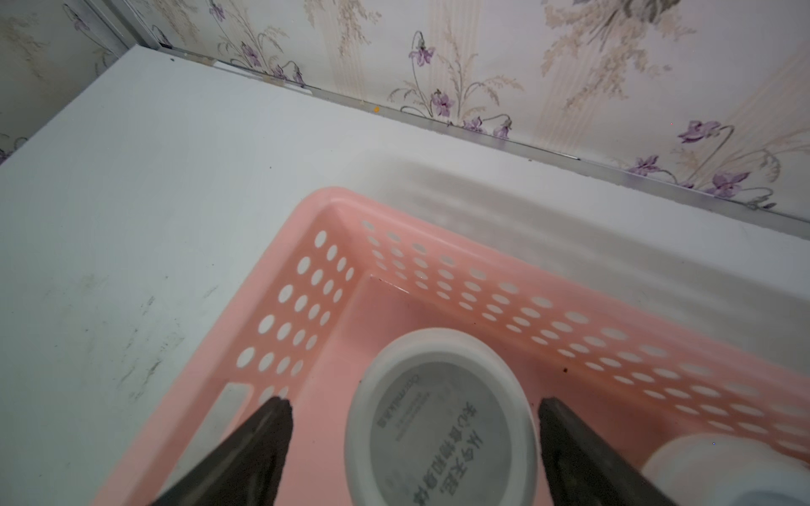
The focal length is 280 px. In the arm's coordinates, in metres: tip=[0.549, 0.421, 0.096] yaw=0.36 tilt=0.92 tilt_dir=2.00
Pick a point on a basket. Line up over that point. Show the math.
Basket: at (361, 275)
Going straight down, the gripper lands at: (420, 407)
Offset right in the picture ~ -0.042 m
Offset up in the picture ~ 0.080 m
Picture right, in the arm's axes = (cos(yaw), sin(yaw)) = (cos(0.36), sin(0.36)) = (0.936, 0.352)
Picture up, in the arm's axes = (-sin(yaw), cos(yaw)) = (-0.352, 0.936)
Move = offset right * picture right + offset up * picture up = -0.042 * (0.936, 0.352) + 0.080 * (-0.352, 0.936) = (-0.067, 0.060) m
Target = tip + move = (0.549, 0.421) + (-0.067, 0.060) = (0.482, 0.481) m
Distance to move = sqrt((-0.067)**2 + 0.060**2) = 0.090 m
Already lined up (within 0.02 m)? 0.090 >= 0.02, so no
